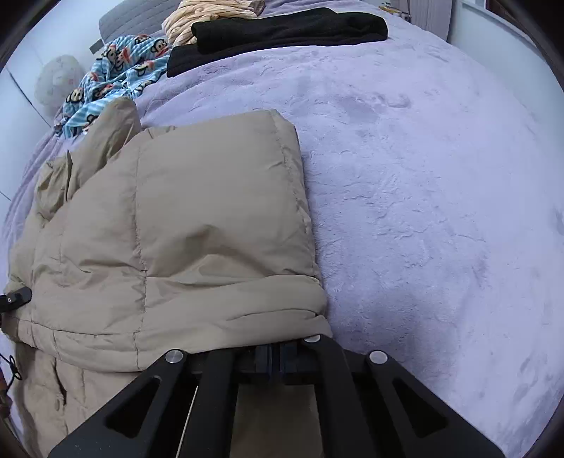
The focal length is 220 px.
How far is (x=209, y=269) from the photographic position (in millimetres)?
100

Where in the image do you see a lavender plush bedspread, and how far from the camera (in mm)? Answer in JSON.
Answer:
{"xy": [423, 211], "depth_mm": 123}

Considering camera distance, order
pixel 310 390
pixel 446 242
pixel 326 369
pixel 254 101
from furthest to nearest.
pixel 254 101 > pixel 446 242 > pixel 310 390 > pixel 326 369

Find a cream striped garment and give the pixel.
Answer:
(208, 13)

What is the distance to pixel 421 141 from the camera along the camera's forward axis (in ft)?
0.484

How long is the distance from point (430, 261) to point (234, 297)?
0.383 feet

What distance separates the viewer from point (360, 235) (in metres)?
0.126

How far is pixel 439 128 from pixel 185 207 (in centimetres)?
23.8

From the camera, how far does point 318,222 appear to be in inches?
5.32

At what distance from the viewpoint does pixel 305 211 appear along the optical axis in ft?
0.361

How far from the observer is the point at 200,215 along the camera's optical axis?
10.2 cm

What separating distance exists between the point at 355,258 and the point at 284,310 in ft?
0.198

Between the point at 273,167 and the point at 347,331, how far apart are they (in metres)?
0.099

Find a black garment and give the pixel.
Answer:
(282, 31)

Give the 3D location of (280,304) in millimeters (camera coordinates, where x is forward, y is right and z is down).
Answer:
(86, 2, 26)

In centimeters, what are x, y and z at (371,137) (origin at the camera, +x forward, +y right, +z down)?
(15.7, 8.1, -8.8)

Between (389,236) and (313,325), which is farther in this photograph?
(389,236)

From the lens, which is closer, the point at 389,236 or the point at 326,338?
the point at 326,338

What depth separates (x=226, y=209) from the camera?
10.3 centimetres

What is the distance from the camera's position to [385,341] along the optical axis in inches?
3.98
